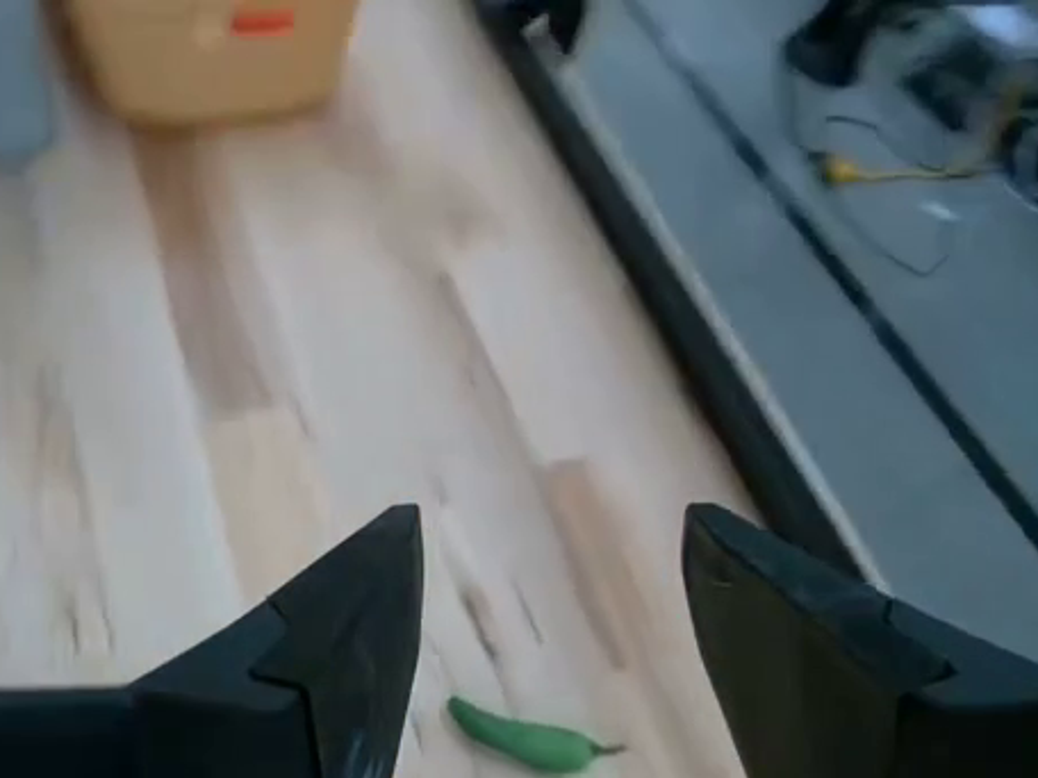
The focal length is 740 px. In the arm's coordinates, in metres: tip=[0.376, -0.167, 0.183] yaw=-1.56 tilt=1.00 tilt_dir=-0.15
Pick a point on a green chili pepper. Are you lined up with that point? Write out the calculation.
Green chili pepper: at (549, 749)
Spot straight below the gripper: (387, 760)
Offset right in the image ≈ 0.054 m
Offset up in the image ≈ 0.003 m
Image right, in the arm's axes = (cos(yaw), sin(yaw)) = (cos(-1.56), sin(-1.56)) = (0.011, -1.000)
Image up, in the arm's axes = (-sin(yaw), cos(yaw)) = (1.000, 0.011)
Move = offset right × image right + offset up × image up = 0.054 × (0.011, -1.000) + 0.003 × (1.000, 0.011) = (0.004, -0.054) m
New position = tip + move = (0.376, -0.167) + (0.004, -0.054) = (0.380, -0.221) m
Distance to move = √(0.004² + (-0.054)²) = 0.054 m
Lined up (within 0.02 m)? 0.054 ≥ 0.02, so no
